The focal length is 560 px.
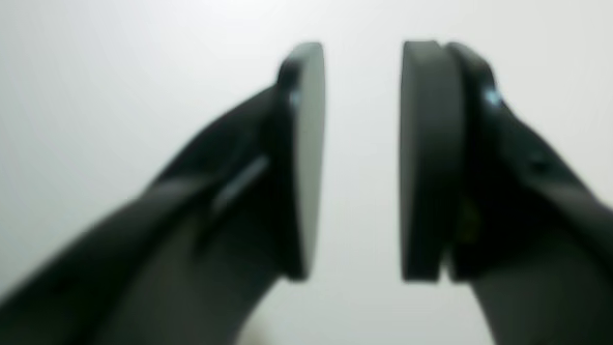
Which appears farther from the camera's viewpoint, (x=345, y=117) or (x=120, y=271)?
(x=345, y=117)

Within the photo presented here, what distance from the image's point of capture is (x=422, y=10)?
0.234m

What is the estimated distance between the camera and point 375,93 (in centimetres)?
21.8

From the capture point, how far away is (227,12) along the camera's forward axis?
0.697 feet

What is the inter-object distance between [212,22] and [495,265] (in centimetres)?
15.5

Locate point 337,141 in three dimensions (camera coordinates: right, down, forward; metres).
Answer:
(0.012, -0.012, 0.210)

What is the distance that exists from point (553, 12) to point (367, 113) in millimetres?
115

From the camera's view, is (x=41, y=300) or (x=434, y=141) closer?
(x=41, y=300)

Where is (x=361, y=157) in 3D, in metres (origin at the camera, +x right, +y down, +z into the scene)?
(0.021, -0.006, 0.211)

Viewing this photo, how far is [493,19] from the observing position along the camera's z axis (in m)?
0.243

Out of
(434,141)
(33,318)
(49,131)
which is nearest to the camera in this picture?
(33,318)

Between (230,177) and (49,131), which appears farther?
(49,131)

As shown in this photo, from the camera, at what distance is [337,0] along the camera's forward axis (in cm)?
22.5

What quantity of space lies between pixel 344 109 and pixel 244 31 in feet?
0.156

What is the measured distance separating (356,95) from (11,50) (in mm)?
118

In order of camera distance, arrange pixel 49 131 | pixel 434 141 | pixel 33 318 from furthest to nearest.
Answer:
pixel 49 131, pixel 434 141, pixel 33 318

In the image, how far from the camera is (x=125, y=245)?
7.1 centimetres

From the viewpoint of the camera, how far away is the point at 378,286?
0.201m

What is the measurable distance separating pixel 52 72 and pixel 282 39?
0.079 meters

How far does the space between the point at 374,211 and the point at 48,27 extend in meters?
0.129

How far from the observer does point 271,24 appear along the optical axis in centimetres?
21.5

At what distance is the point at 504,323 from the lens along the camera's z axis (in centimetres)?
8.7

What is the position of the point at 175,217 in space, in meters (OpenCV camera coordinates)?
(-0.016, 0.005, 0.075)
